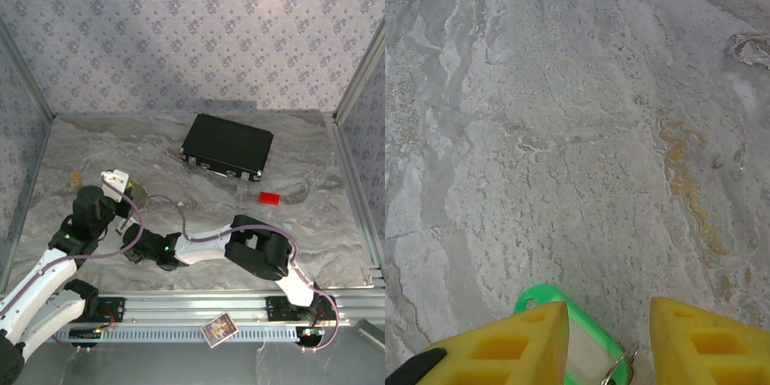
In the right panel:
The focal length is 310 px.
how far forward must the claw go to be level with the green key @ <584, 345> 9 millimetres along the approach axis.
